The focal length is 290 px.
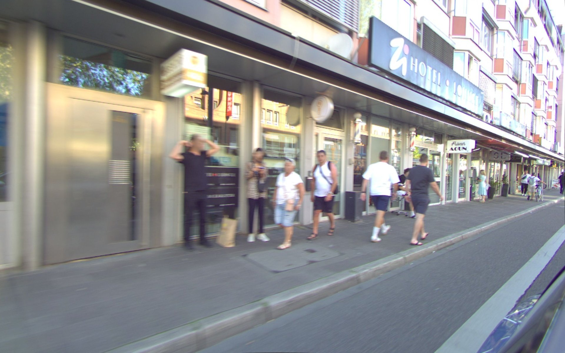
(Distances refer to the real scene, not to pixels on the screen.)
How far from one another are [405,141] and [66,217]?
9648mm

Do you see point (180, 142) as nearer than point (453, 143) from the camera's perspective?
Yes

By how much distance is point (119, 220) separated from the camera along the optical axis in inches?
169

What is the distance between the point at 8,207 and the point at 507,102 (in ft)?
72.8

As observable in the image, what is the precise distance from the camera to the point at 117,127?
4.28m

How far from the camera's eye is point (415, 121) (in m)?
10.2

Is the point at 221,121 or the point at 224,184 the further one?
the point at 221,121

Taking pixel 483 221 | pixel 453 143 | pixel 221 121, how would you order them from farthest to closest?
pixel 453 143 → pixel 483 221 → pixel 221 121

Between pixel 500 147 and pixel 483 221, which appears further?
pixel 500 147

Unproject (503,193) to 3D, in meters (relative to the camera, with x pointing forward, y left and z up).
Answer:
(19.01, -14.61, -1.25)

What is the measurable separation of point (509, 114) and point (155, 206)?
20.7 m

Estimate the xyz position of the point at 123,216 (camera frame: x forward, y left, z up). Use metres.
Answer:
(4.35, 2.31, -0.63)

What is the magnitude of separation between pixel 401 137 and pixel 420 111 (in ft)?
5.09

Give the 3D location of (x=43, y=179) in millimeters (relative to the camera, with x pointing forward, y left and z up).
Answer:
(3719, 2991, -75)

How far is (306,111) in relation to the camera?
6.86 m

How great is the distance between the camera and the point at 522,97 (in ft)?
66.9

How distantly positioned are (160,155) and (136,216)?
991 millimetres

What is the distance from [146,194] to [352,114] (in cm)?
572

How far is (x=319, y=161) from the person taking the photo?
593cm

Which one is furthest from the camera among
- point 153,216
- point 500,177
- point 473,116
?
point 500,177

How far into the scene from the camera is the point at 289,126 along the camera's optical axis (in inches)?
285

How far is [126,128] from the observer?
14.3 feet

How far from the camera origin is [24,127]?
3.61m
